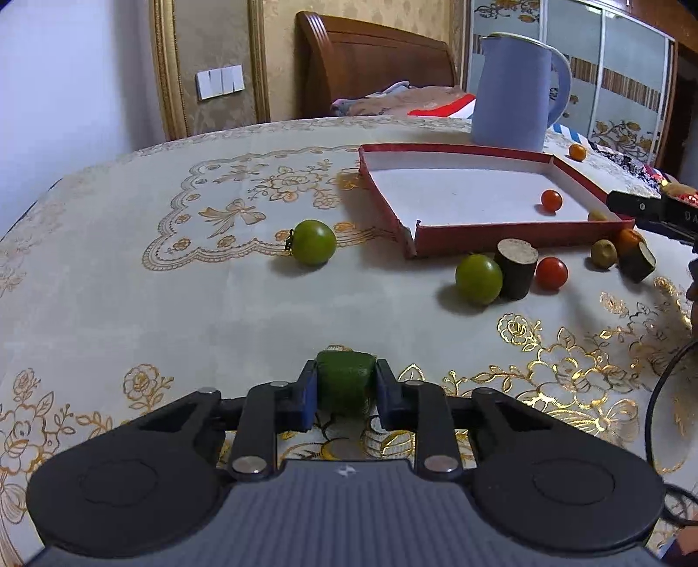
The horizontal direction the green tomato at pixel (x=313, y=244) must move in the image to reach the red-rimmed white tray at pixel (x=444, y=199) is right.
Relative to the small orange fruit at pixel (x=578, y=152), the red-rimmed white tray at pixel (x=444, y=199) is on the left in the image.
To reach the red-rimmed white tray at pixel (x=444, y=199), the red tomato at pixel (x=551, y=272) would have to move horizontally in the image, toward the left.
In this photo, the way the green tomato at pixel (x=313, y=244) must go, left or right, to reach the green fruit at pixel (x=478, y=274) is right.
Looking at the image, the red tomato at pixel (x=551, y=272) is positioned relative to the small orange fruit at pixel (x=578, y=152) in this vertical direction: down.
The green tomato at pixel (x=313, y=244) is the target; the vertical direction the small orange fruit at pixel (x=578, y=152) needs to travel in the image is down.
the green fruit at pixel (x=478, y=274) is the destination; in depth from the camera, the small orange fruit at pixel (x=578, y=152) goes closer
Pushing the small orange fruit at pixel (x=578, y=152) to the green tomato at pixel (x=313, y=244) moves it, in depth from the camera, closer
